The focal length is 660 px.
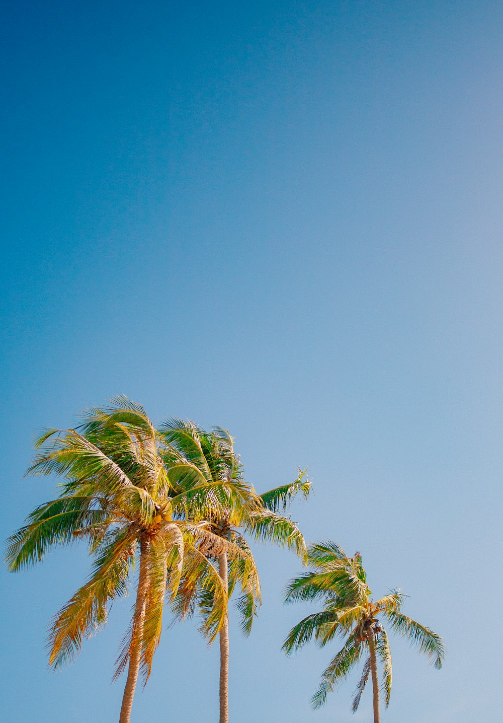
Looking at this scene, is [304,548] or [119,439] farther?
[304,548]

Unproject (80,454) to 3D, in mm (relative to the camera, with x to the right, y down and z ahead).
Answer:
(-3675, 1991, 14203)

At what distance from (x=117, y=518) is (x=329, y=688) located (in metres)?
11.5

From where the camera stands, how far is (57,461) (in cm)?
1443

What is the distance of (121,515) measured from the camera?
1536 cm

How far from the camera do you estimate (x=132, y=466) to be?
15.5m

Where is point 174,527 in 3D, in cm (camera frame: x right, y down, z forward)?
(-171, 368, 1465)

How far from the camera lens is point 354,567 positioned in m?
23.3

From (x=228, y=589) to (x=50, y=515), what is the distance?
591cm

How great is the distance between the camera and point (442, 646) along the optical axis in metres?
22.7

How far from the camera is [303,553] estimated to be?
1945 centimetres

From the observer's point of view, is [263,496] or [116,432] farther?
[263,496]

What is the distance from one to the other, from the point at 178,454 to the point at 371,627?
33.5ft

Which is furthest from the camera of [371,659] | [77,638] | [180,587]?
[371,659]

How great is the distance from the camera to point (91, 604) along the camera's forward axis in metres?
14.2

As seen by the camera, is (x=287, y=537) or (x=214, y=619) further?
(x=287, y=537)

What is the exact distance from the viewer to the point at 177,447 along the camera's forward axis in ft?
65.2

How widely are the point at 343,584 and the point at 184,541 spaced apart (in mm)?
9334

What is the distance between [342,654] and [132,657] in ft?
35.5

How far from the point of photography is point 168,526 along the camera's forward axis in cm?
1471

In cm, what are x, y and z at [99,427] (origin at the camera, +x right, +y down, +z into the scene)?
(-369, 160, 1611)

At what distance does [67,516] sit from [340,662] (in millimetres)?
12169

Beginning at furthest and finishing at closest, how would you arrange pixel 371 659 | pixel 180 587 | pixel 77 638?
pixel 371 659, pixel 180 587, pixel 77 638
